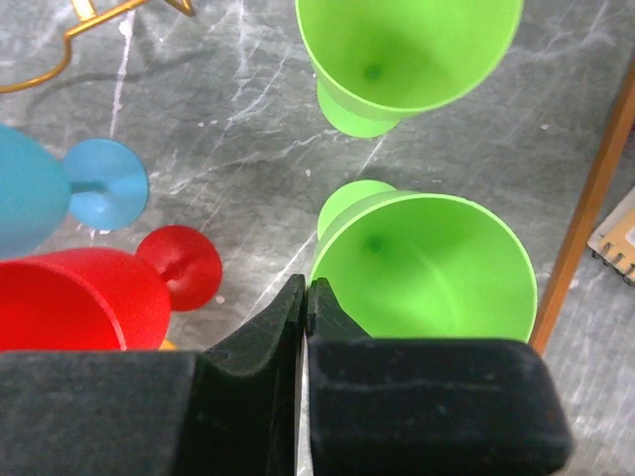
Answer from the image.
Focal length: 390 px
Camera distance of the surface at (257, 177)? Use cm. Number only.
31.5
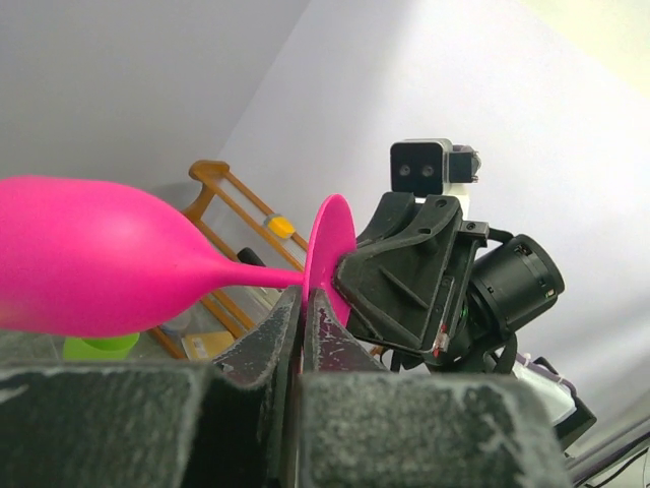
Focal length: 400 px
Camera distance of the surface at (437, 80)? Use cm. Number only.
77.3
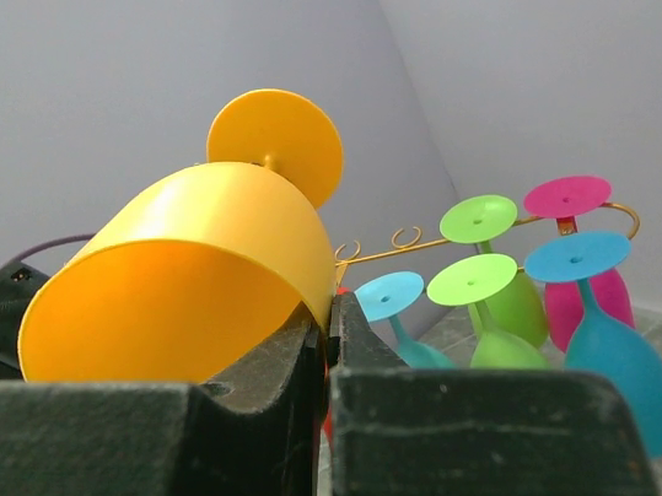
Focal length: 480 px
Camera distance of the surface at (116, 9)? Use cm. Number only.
64.5
